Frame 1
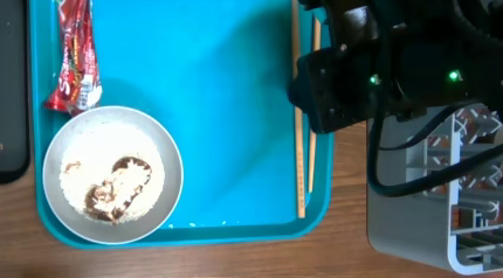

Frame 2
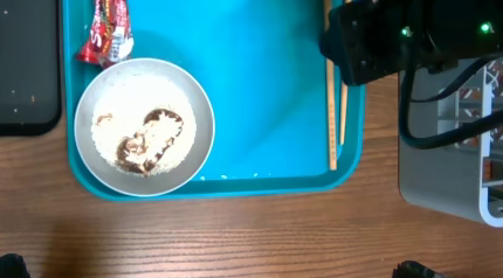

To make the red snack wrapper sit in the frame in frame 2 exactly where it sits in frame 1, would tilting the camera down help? no
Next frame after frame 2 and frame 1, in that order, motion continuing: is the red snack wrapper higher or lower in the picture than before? lower
